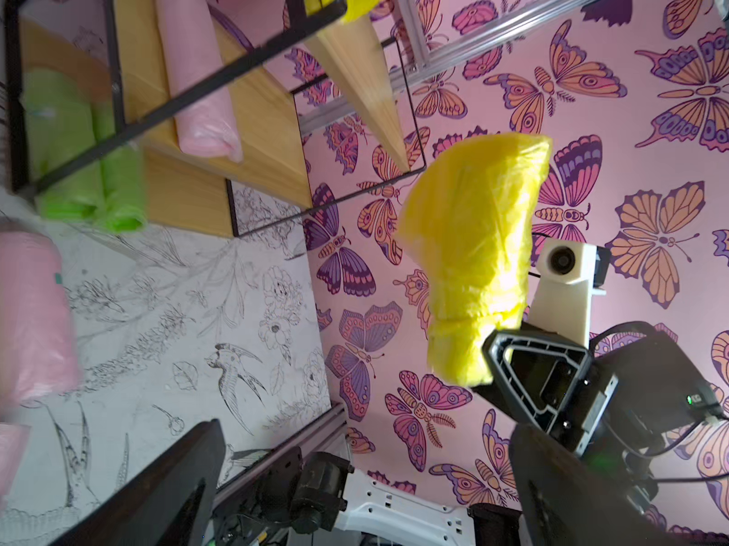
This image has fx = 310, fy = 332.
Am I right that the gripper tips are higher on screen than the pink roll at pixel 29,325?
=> No
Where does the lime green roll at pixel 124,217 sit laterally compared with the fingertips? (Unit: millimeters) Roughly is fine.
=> left by 278
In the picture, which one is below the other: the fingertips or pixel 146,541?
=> Pixel 146,541
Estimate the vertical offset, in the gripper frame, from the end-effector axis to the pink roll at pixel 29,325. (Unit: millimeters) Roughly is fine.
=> down by 74
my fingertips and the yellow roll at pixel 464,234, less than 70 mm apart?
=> No
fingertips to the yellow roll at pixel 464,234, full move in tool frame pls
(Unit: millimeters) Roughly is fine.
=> right by 53, up by 26, forward by 99
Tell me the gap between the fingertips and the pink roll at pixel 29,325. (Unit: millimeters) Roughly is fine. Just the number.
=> 343
